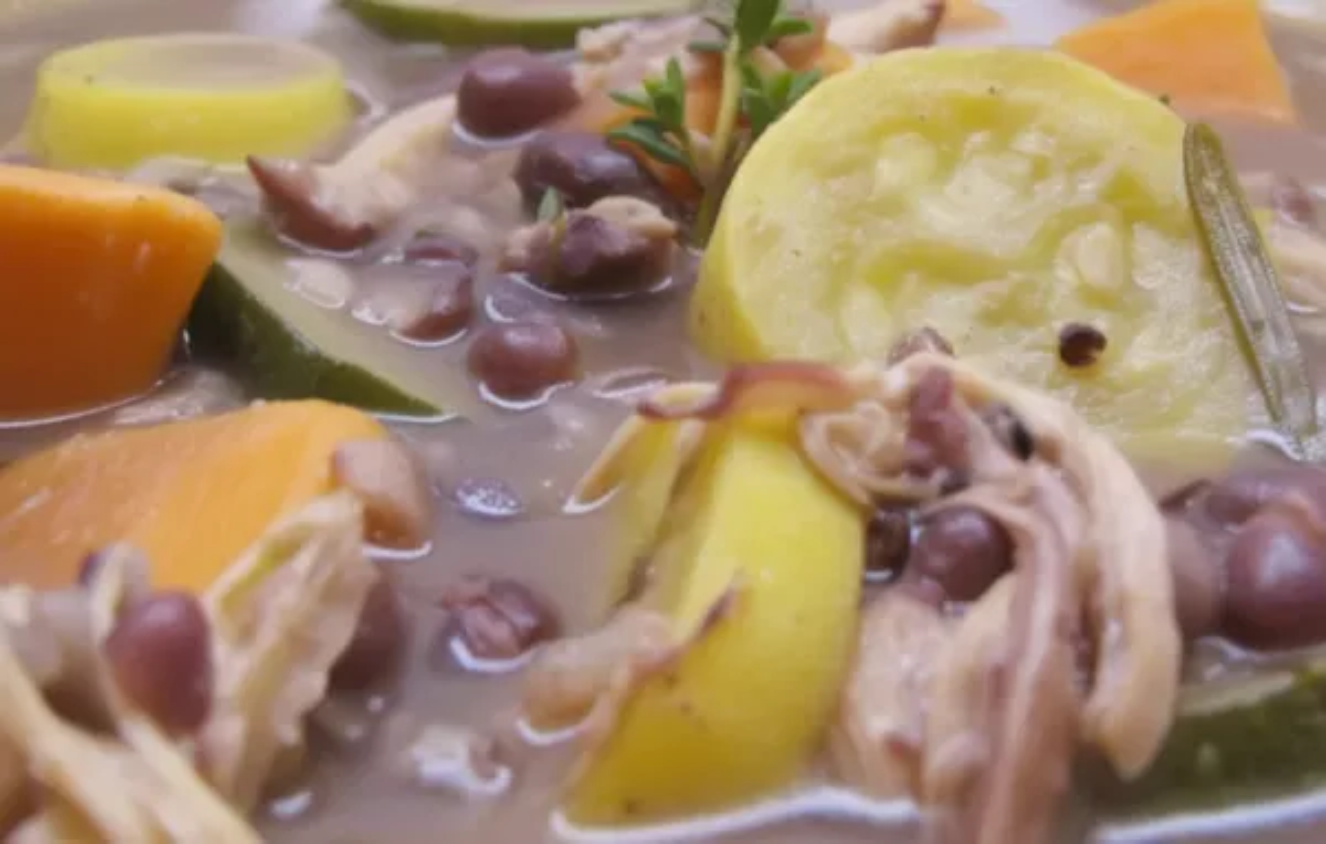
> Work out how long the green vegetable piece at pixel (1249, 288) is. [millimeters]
29 mm.
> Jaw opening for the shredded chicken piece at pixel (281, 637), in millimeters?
10 mm.
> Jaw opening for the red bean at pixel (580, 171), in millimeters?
7 mm.
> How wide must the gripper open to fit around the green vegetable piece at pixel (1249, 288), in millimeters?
4 mm.
